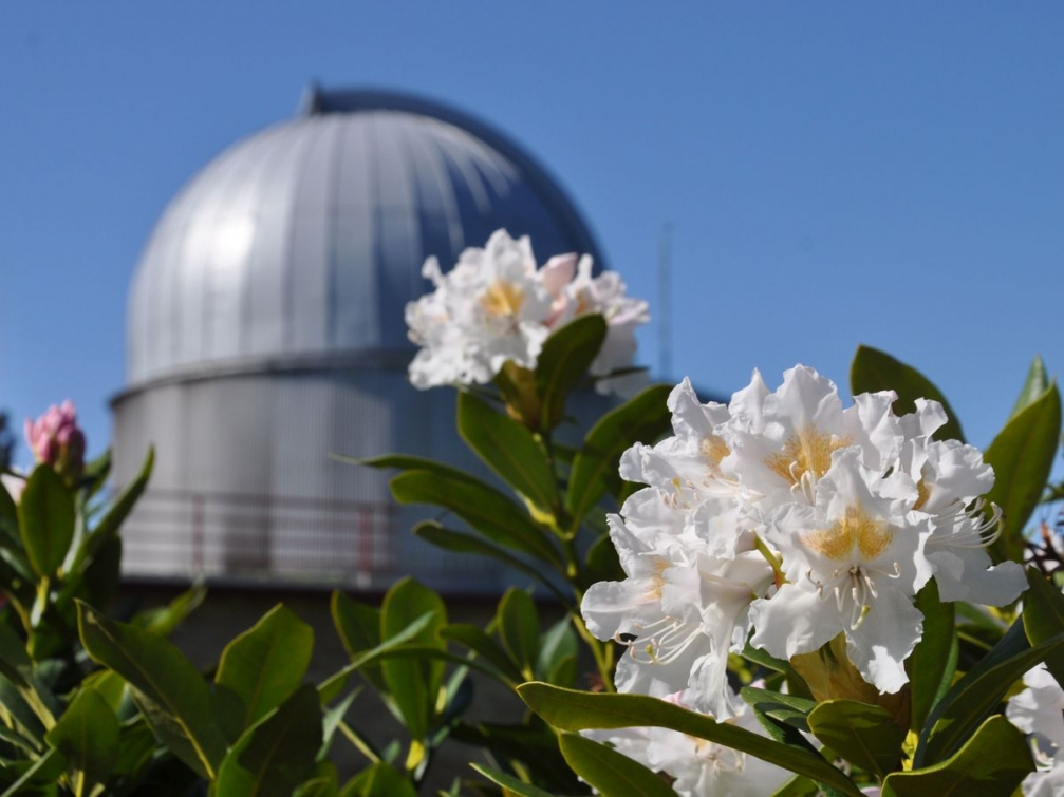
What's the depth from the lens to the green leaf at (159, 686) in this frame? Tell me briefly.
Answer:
85.0 cm.
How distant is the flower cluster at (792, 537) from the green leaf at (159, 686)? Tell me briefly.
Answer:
About 26.6 cm apart.
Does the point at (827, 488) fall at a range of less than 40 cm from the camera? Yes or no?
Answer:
no
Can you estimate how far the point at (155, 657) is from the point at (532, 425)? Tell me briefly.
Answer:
About 18.9 cm apart.
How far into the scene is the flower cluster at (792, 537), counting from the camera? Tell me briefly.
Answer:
Approximately 79.2 cm.
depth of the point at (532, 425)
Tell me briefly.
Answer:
91.0 cm, roughly.
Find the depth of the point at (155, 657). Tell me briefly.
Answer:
Close to 85.0 cm.
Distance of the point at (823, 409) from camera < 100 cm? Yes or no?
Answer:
yes
